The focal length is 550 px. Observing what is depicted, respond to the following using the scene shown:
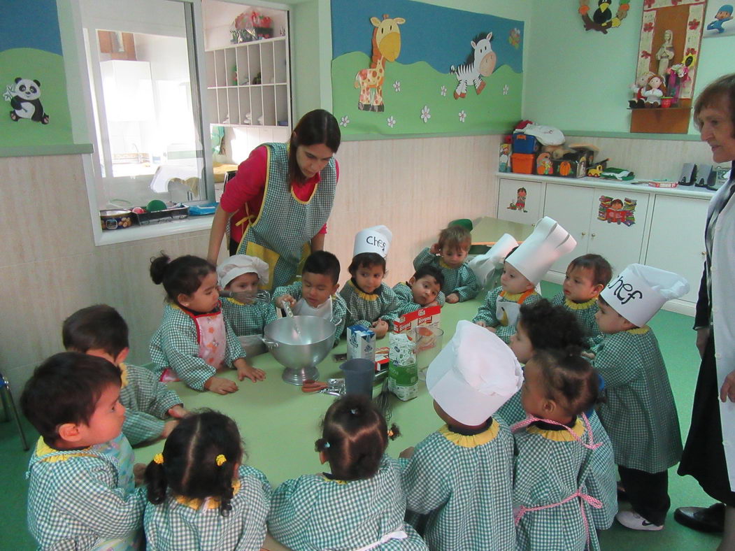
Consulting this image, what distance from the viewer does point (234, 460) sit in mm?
1058

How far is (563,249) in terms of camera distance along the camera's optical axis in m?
2.12

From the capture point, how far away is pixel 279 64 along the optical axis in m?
4.18

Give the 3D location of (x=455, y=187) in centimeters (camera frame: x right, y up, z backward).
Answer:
(74, 74, -458)

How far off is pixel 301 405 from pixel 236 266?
716 mm

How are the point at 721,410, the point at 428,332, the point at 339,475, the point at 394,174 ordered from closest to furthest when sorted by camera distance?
the point at 339,475
the point at 721,410
the point at 428,332
the point at 394,174

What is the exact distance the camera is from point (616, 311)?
169cm

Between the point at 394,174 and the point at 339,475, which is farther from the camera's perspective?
the point at 394,174

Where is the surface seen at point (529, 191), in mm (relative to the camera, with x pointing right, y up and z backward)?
(1386, 723, -4676)

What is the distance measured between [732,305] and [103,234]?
2752mm

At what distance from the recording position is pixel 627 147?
4379 mm

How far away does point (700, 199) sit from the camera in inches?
146

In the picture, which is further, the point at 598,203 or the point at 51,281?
the point at 598,203

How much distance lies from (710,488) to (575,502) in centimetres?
59

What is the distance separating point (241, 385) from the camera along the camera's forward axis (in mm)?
1647

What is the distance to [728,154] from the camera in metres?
1.38

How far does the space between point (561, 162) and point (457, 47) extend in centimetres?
125

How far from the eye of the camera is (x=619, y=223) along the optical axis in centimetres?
417

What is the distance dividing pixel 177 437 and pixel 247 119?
14.2ft

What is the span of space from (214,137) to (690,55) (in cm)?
417

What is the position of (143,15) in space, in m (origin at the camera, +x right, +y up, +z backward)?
(-1.30, 1.51, -3.18)

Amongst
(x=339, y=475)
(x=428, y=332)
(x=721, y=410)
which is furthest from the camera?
(x=428, y=332)

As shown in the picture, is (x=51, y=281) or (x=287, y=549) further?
(x=51, y=281)
